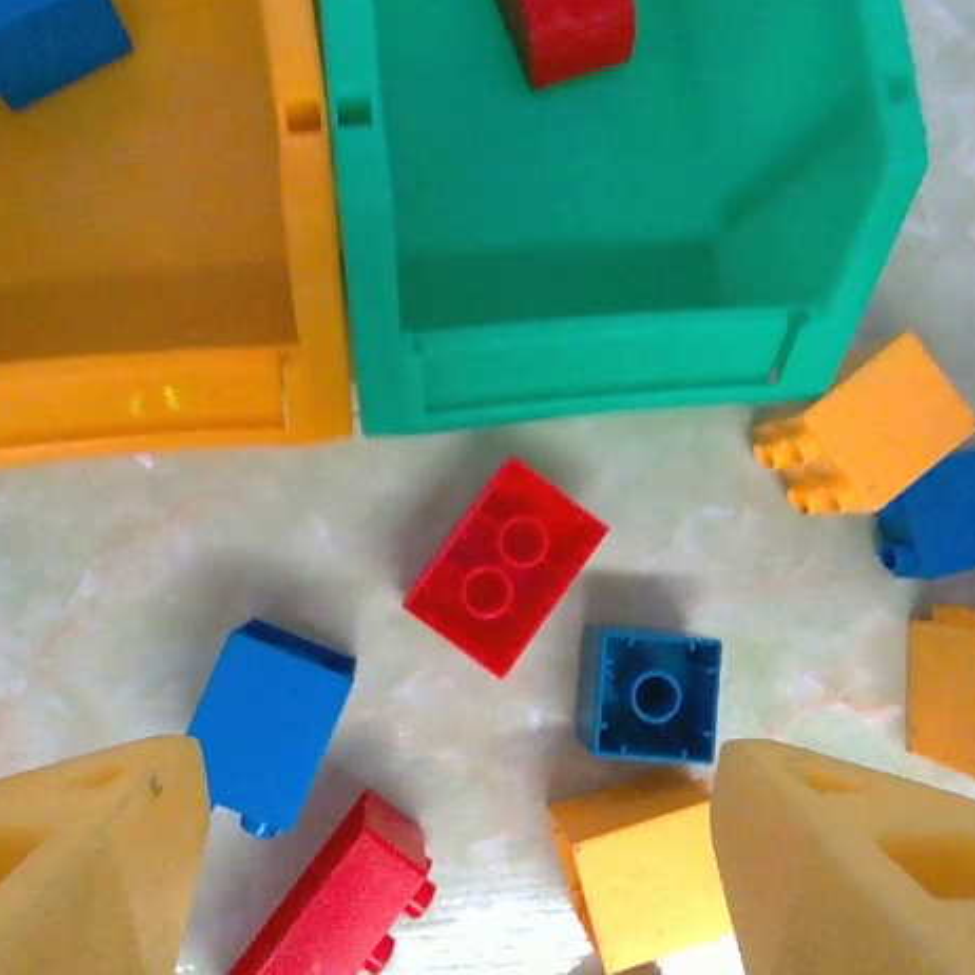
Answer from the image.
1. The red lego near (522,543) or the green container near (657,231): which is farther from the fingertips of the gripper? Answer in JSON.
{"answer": "green container"}
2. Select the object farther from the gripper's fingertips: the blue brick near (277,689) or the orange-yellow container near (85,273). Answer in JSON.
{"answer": "orange-yellow container"}
